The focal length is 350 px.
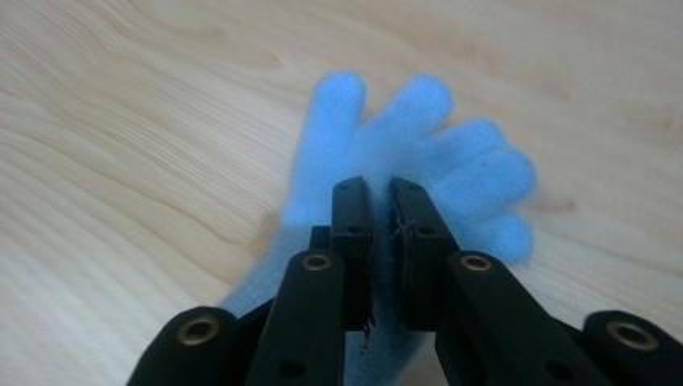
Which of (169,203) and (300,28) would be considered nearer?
(169,203)

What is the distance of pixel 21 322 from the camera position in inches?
5.76

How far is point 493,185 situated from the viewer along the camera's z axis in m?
0.14

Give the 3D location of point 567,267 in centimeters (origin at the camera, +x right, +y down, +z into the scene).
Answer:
(9.6, 3.2, 14.7)

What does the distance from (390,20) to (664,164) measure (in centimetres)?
16.0

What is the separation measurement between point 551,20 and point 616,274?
150mm

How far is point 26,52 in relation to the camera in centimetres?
21.0

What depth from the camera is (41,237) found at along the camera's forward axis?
0.529 feet

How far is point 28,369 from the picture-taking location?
13.9 centimetres

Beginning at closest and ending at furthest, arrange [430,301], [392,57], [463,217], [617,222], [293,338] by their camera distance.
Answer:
1. [293,338]
2. [430,301]
3. [463,217]
4. [617,222]
5. [392,57]

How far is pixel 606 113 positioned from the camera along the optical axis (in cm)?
17.7

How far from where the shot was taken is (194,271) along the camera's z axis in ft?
0.50

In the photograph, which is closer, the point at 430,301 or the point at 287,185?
the point at 430,301

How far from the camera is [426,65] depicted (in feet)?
0.64

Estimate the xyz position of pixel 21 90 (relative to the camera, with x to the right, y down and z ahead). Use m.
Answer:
(-0.181, -0.058, 0.197)

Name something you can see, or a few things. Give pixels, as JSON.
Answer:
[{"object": "light blue glove", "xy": [403, 135]}]

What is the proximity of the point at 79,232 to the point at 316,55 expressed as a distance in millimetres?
150

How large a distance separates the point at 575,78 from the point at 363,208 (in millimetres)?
167
